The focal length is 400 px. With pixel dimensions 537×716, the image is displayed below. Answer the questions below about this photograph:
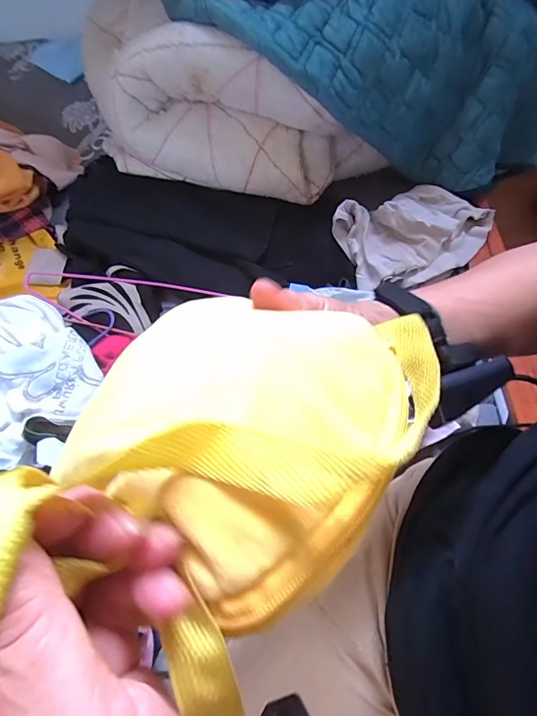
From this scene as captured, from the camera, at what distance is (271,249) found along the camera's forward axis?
2.229 ft

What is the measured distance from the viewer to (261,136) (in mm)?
683

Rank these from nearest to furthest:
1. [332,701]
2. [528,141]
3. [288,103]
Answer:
[332,701] → [288,103] → [528,141]

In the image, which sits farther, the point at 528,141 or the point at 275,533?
the point at 528,141

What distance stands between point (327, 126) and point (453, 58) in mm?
207

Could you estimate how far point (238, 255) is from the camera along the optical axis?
681 millimetres

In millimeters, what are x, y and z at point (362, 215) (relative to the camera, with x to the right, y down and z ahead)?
(163, -247, 701)

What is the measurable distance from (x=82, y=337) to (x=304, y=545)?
22.71 inches

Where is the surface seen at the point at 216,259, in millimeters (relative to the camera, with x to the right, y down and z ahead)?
(-90, -171, 698)

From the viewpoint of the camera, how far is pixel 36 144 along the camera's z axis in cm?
78.7

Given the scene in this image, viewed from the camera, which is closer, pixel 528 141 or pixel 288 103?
pixel 288 103

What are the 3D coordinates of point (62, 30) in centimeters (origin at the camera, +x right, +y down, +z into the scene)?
(-76.9, -122.2, 150.6)

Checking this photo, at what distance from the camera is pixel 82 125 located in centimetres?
93.8

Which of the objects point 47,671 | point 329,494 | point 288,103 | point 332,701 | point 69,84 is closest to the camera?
point 47,671

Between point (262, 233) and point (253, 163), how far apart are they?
0.13 metres

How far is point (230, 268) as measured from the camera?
27.20 inches

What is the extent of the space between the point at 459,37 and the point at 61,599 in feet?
2.68

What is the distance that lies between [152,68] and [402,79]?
1.275 ft

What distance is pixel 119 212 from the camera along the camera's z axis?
0.71m

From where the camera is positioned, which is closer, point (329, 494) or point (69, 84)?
point (329, 494)

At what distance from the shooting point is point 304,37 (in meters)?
0.58

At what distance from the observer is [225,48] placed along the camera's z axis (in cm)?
60.9

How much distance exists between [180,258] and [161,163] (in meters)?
0.18
